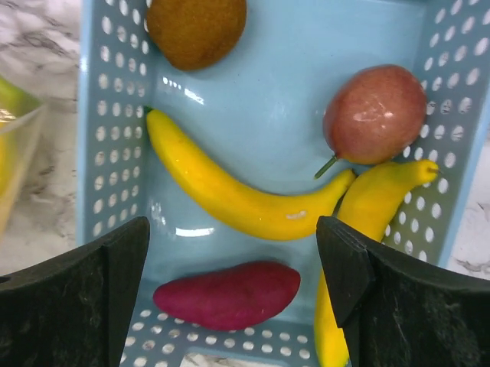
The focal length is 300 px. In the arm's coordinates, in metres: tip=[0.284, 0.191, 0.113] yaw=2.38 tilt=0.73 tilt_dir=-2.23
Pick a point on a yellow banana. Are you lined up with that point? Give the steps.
Yellow banana: pixel (237, 199)
Spot straight below the gripper: (242, 196)
Gap right in the image ≈ -0.004 m
Gap up in the image ≈ -0.001 m
Image right, in the arm's axes = (cos(yaw), sin(yaw)) = (cos(2.38), sin(2.38)) = (-0.724, 0.690)
Image up, in the arm's axes = (-sin(yaw), cos(yaw)) = (-0.690, -0.724)
Move = gap right × image right + gap up × image up = -0.004 × (-0.724, 0.690) + (-0.001) × (-0.690, -0.724) = (0.004, -0.002) m
Goal = tip + move = (0.284, 0.191) + (0.004, -0.002) = (0.288, 0.189) m
Distance to move = √(0.004² + (-0.002)²) = 0.004 m
Lined up (within 0.02 m)? 0.004 < 0.02, so yes
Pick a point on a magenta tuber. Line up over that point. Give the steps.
Magenta tuber: pixel (227, 294)
Spot straight below the gripper: (242, 196)
Gap right in the image ≈ -0.010 m
Gap up in the image ≈ -0.072 m
Image right, in the arm's axes = (cos(yaw), sin(yaw)) = (cos(2.38), sin(2.38)) = (-0.724, 0.690)
Image up, in the arm's axes = (-sin(yaw), cos(yaw)) = (-0.690, -0.724)
Move = gap right × image right + gap up × image up = -0.010 × (-0.724, 0.690) + (-0.072) × (-0.690, -0.724) = (0.057, 0.045) m
Goal = tip + move = (0.284, 0.191) + (0.057, 0.045) = (0.341, 0.236) m
Distance to move = √(0.057² + 0.045²) = 0.073 m
Lined up to begin with (within 0.02 m)? 0.073 ≥ 0.02, so no
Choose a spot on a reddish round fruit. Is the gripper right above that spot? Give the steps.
Reddish round fruit: pixel (375, 115)
Spot straight below the gripper: (242, 196)
Gap right in the image ≈ 0.081 m
Gap up in the image ≈ 0.055 m
Image right, in the arm's axes = (cos(yaw), sin(yaw)) = (cos(2.38), sin(2.38)) = (-0.724, 0.690)
Image up, in the arm's axes = (-sin(yaw), cos(yaw)) = (-0.690, -0.724)
Move = gap right × image right + gap up × image up = 0.081 × (-0.724, 0.690) + 0.055 × (-0.690, -0.724) = (-0.097, 0.016) m
Goal = tip + move = (0.284, 0.191) + (-0.097, 0.016) = (0.187, 0.207) m
Distance to move = √((-0.097)² + 0.016²) = 0.098 m
Lined up (within 0.02 m)? 0.098 ≥ 0.02, so no
